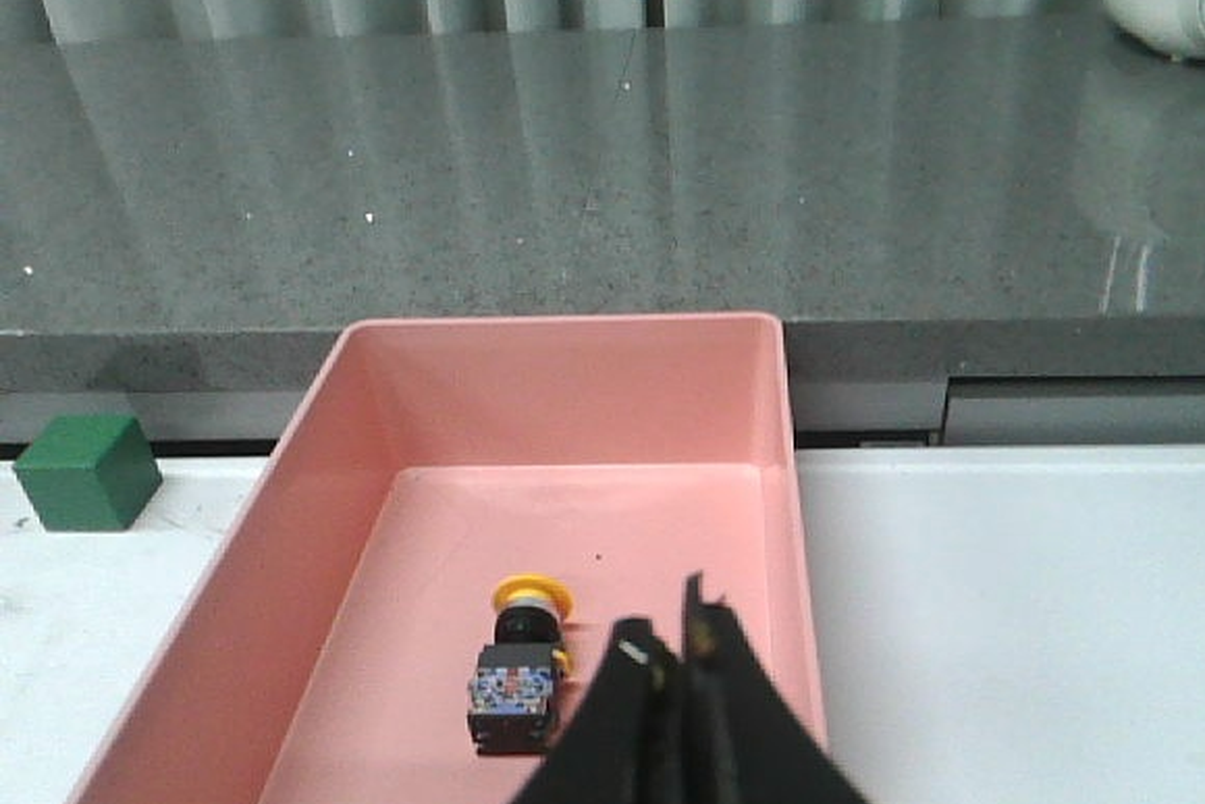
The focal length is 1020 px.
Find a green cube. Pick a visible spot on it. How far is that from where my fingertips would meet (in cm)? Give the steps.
Where the fingertips would meet: pixel (684, 692), depth ~ 11.7 cm
Green cube: pixel (90, 476), depth ~ 56.2 cm
Forward = object depth - fingertip depth = 56.2 - 11.7 = 44.5 cm
Right of the fingertips ~ -31.2 cm
Down from the fingertips ~ 0.3 cm
Distance = sqrt(forward**2 + right**2 + down**2) = sqrt(44.5**2 + (-31.2)**2 + 0.3**2) = 54.3 cm
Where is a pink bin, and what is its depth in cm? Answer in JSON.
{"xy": [283, 780], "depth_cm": 43.8}
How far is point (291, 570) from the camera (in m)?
0.470
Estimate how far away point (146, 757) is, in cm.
35.6
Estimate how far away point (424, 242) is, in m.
0.668
